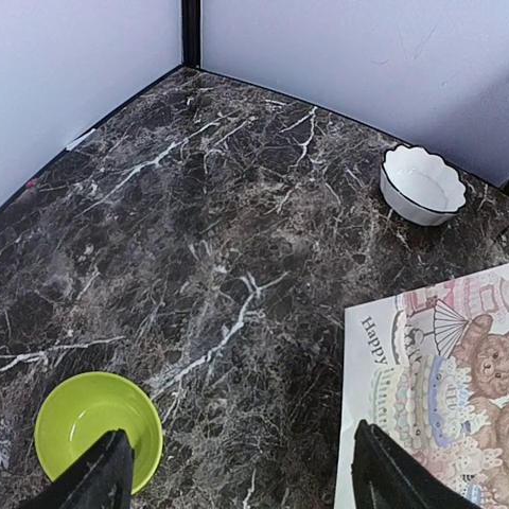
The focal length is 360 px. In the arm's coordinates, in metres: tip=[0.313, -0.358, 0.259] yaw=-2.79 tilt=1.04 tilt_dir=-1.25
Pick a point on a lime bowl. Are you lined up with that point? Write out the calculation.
Lime bowl: at (92, 403)
Going straight down, the gripper lands at: (228, 473)
Error right in the picture: about -0.125 m
Error up in the picture: about 0.057 m
Picture right, in the arm's axes = (cos(yaw), sin(yaw)) = (cos(-2.79), sin(-2.79)) = (-0.939, -0.344)
Picture up, in the arm's axes = (-sin(yaw), cos(yaw)) = (0.344, -0.939)
Move = error right * picture right + error up * picture up = -0.125 * (-0.939, -0.344) + 0.057 * (0.344, -0.939) = (0.137, -0.011) m
Goal = tip + move = (0.313, -0.358) + (0.137, -0.011) = (0.450, -0.369) m
Distance to move = sqrt(0.137^2 + (-0.011)^2) = 0.137 m
Lined up (within 0.02 m)? 0.137 >= 0.02, so no
